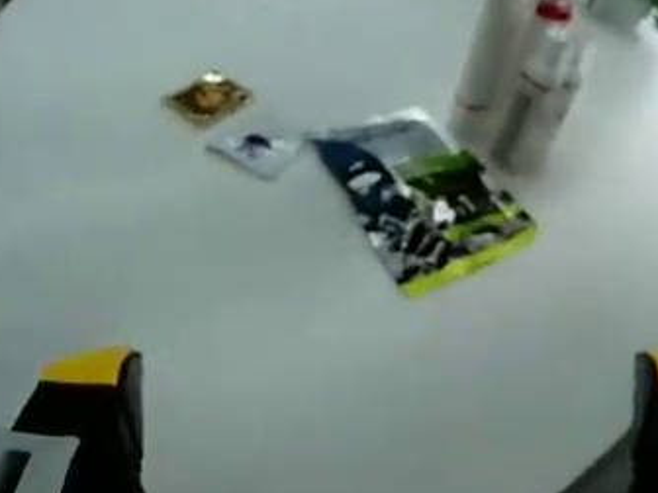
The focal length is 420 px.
distance from camera to the small gold packet seen at x=206, y=98?
Options: 13 inches | 37 inches | 22 inches
=> 13 inches
What's the camera depth reading for the small pale packet seen at x=257, y=151?
Options: 3 inches | 12 inches | 4 inches | 7 inches
=> 12 inches
what depth is the round white counter seen at x=104, y=290 at
Options: 9 inches | 16 inches
=> 9 inches
The flat black-and-green foil sachet seen at x=427, y=212 is how far from the camera?
Options: 41 inches | 21 inches | 6 inches | 11 inches
=> 11 inches
Tell me the distance from the viewpoint to point x=412, y=179.
Options: 94 inches | 47 inches | 12 inches | 23 inches
=> 12 inches
How far away from the viewer does point x=194, y=245 sit?
Options: 18 inches | 10 inches | 32 inches
=> 10 inches
Of point x=586, y=155 and point x=392, y=382, which is a longer way from the camera?
Options: point x=586, y=155 | point x=392, y=382
=> point x=586, y=155
